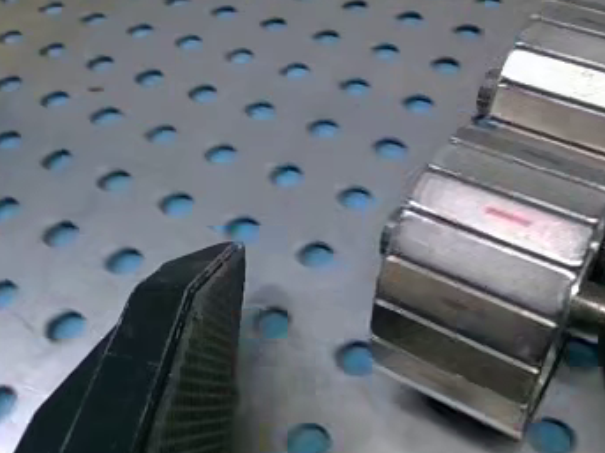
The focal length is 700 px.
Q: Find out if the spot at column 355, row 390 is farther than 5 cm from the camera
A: Yes.
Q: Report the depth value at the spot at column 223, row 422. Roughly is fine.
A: I'd estimate 9 cm.
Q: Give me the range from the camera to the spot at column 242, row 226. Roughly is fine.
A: It's roughly 14 cm from the lens.
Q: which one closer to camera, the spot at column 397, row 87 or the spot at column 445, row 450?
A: Closer: the spot at column 445, row 450
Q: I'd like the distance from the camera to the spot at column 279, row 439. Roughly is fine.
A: It's 11 cm away.
